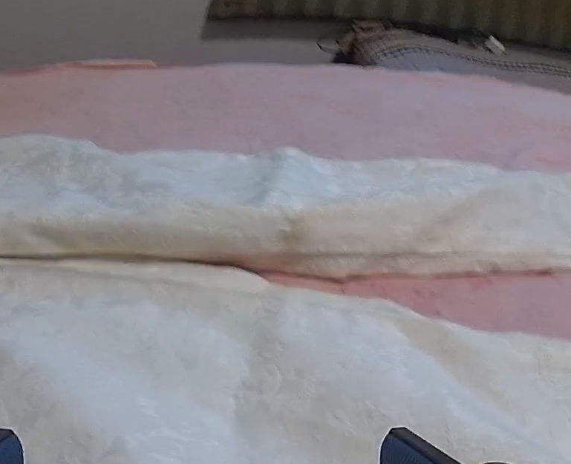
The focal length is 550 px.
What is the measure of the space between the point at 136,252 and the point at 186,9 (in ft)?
4.446

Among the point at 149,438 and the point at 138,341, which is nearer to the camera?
the point at 149,438

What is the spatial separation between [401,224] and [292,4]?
1244 mm

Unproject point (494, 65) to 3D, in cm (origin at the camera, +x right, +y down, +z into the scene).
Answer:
(50.7, -40.9, 123.5)

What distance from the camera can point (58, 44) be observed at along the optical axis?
1.534 metres

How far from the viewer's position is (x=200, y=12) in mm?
1488

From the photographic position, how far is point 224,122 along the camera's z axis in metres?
0.591

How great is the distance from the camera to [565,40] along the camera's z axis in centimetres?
145.1

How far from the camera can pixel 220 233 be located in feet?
1.052

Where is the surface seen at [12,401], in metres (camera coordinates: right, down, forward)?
(-0.120, 0.073, 0.215)

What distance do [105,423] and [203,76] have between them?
59.1 centimetres

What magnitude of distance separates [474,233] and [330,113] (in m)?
0.298

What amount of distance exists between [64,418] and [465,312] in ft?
0.764

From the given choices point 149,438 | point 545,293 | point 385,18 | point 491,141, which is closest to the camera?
point 149,438

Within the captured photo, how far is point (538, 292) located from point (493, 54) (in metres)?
1.205

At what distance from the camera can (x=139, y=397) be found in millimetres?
220

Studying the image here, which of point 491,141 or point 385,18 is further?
point 385,18

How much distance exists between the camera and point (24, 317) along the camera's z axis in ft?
0.868

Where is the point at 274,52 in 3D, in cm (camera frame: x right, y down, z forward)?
(-2.1, -51.5, 153.3)

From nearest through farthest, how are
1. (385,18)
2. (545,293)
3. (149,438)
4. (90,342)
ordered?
(149,438) < (90,342) < (545,293) < (385,18)

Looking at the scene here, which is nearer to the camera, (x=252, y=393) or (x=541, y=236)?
(x=252, y=393)

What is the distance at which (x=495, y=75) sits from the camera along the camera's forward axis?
1151 mm

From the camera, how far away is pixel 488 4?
142.2 centimetres
